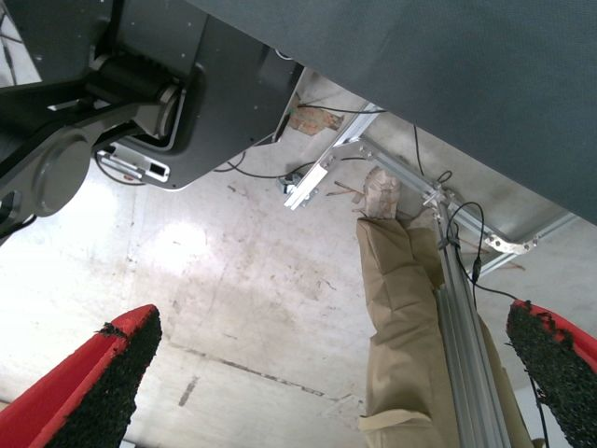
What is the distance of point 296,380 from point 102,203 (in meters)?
1.531

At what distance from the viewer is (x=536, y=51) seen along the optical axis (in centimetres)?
16.8

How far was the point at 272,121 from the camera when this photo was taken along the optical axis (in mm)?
904

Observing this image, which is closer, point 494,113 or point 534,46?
point 534,46

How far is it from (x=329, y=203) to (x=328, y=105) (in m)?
0.391

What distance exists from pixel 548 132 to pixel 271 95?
750 millimetres

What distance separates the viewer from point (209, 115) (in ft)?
2.940

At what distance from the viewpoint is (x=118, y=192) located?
1.540 metres

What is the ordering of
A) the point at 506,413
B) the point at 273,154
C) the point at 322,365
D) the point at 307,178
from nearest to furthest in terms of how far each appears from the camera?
the point at 506,413, the point at 307,178, the point at 273,154, the point at 322,365

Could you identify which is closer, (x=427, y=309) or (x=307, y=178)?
(x=427, y=309)

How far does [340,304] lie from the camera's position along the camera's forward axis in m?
1.753

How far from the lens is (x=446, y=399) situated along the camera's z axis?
68.7 centimetres

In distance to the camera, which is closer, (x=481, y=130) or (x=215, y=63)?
(x=481, y=130)

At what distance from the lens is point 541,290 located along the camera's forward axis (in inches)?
58.61

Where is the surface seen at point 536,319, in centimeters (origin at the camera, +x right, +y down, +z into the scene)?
(5.5, 2.4, 8.4)

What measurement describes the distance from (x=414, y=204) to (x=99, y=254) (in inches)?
60.63

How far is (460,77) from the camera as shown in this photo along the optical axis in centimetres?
18.1

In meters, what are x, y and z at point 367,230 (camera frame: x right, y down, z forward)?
(0.202, 0.034, 1.134)

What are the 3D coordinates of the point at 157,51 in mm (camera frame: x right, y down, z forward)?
(-345, -393, 834)

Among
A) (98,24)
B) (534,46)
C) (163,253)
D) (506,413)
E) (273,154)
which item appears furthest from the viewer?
(163,253)

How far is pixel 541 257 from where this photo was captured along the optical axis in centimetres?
138.4

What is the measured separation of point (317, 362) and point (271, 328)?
1.254 feet

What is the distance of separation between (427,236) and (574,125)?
1101mm
